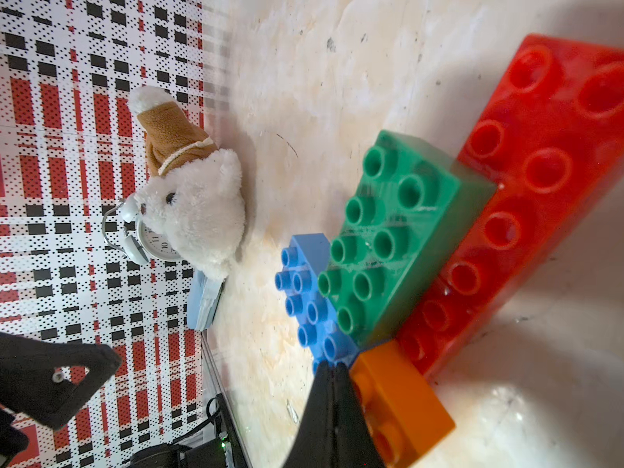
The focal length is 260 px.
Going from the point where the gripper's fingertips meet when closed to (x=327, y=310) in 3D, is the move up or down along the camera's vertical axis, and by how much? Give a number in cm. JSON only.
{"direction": "up", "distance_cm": 1.8}

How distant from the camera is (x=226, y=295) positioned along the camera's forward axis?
430 mm

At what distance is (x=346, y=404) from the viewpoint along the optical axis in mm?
76

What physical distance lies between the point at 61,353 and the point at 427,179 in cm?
21.3

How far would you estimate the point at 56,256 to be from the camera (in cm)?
52.6

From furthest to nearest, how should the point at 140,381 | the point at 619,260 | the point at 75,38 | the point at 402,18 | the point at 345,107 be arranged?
the point at 140,381 > the point at 75,38 > the point at 345,107 > the point at 402,18 > the point at 619,260

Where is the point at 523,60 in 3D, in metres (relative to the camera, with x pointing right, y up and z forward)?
(0.054, 0.042, 0.064)

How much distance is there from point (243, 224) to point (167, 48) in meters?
0.48

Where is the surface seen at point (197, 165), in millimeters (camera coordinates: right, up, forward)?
(-130, 73, 304)

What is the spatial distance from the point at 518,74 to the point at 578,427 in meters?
0.09

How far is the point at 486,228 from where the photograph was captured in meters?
0.07

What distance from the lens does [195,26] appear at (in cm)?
57.2

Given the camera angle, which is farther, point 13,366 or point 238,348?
point 238,348

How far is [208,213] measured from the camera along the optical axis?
28.4cm

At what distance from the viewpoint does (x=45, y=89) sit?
18.86 inches

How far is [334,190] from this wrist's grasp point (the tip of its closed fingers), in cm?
10.4

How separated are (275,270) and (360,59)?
0.580ft

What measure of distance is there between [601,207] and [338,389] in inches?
3.44

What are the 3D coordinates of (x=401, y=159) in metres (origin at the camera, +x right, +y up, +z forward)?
(0.027, 0.021, 0.077)

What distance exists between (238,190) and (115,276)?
0.46 m

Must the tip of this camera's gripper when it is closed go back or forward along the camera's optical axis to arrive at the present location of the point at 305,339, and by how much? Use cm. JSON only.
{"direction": "forward", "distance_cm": 3.2}

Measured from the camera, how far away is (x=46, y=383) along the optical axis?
0.17m

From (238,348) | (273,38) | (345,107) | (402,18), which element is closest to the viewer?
(402,18)

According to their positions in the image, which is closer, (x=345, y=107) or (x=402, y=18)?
(x=402, y=18)

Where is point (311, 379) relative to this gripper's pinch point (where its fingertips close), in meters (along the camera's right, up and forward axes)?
(-0.005, -0.055, 0.108)

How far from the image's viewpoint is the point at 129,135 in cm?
55.1

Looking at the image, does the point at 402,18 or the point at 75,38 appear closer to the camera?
the point at 402,18
